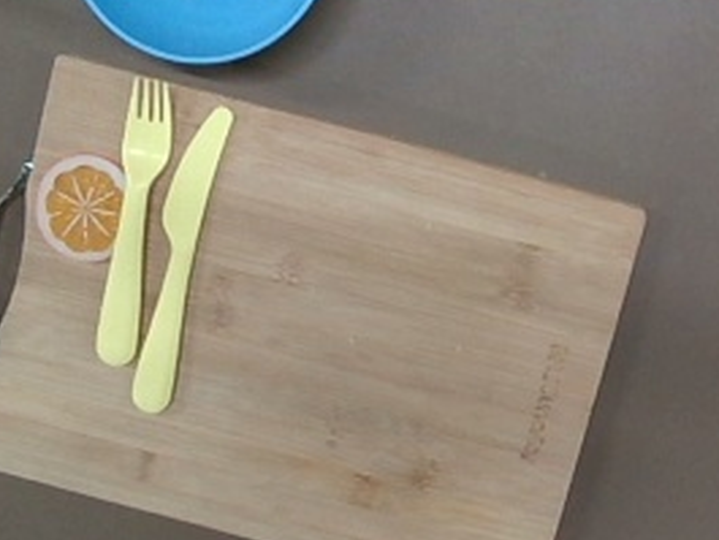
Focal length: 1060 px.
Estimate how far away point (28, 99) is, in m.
0.58
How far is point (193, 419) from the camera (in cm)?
58.4
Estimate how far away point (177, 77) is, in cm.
57.7
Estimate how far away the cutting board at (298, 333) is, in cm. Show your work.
True size ≈ 32.4 cm
Edges: (22, 262), (592, 410)
Size in pixels = √((592 − 22)² + (410 − 262)²) = 589 px
Distance = focal length × true size / size in pixels = 1060 × 32.4 / 589 = 58.3 cm
